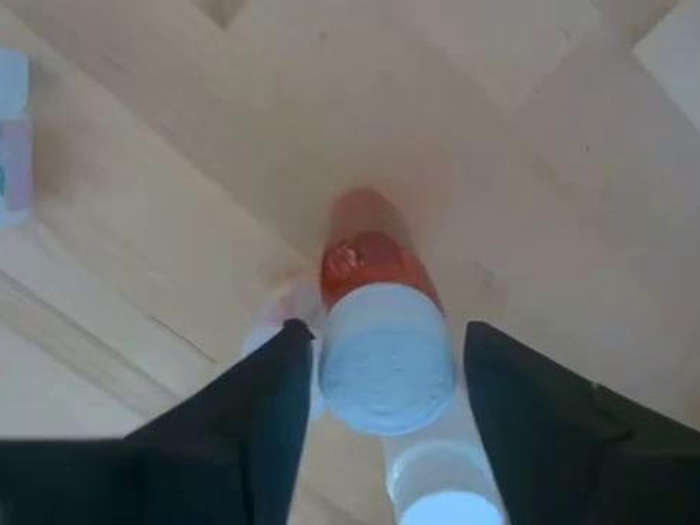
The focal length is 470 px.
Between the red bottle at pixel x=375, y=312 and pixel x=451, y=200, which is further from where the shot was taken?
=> pixel x=451, y=200
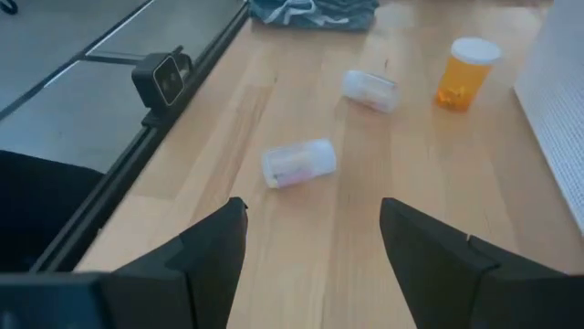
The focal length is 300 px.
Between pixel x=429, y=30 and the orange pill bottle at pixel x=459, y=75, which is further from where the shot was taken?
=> pixel x=429, y=30
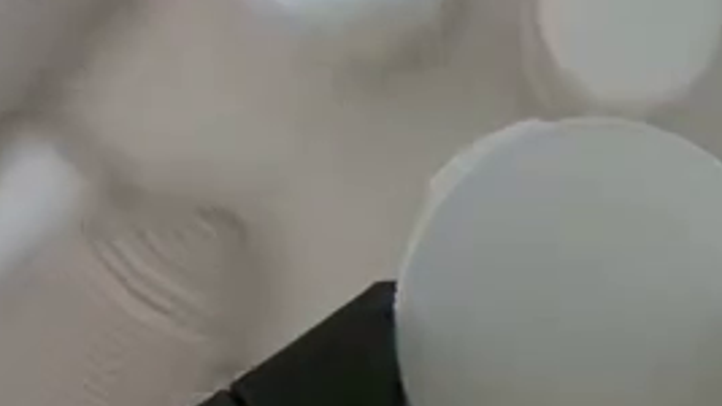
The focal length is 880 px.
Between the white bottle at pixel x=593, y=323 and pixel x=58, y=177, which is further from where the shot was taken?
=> pixel x=58, y=177
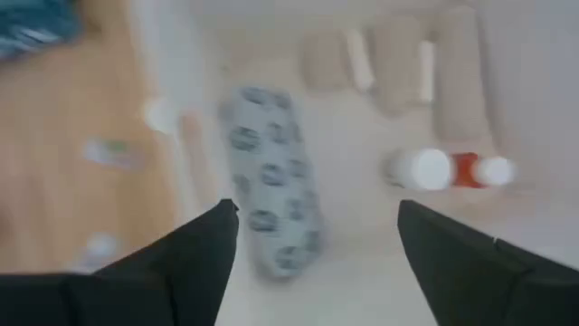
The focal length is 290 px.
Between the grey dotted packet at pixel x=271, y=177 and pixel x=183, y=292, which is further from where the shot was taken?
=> the grey dotted packet at pixel x=271, y=177
